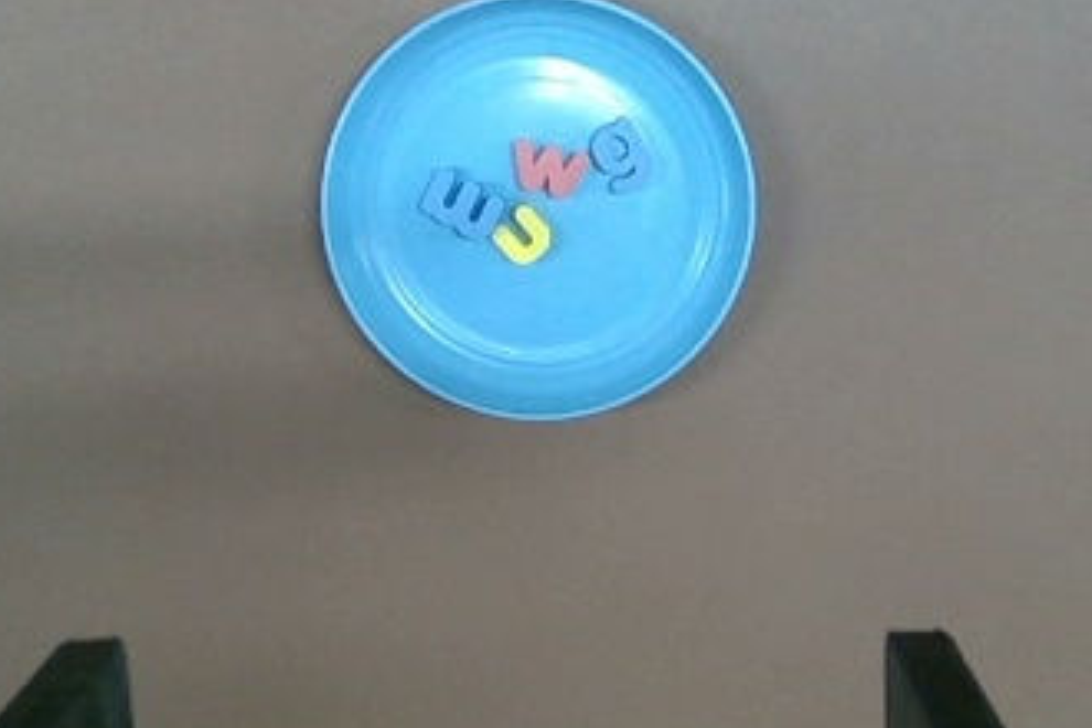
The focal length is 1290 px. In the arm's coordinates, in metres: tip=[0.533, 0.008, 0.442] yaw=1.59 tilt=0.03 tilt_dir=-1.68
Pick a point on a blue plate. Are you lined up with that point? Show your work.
Blue plate: pixel (541, 190)
Where the gripper would land: (596, 210)
Error right in the picture: about -0.026 m
Error up in the picture: about 0.009 m
Picture right, in the arm's axes = (cos(yaw), sin(yaw)) = (cos(1.59), sin(1.59)) = (-0.019, 1.000)
Picture up, in the arm's axes = (-sin(yaw), cos(yaw)) = (-1.000, -0.019)
Move = error right * picture right + error up * picture up = -0.026 * (-0.019, 1.000) + 0.009 * (-1.000, -0.019) = (-0.009, -0.026) m
Target = tip + move = (0.533, 0.008) + (-0.009, -0.026) = (0.524, -0.018) m
Distance to move = sqrt((-0.009)^2 + (-0.026)^2) = 0.028 m
Lined up (within 0.02 m)? 0.028 >= 0.02, so no
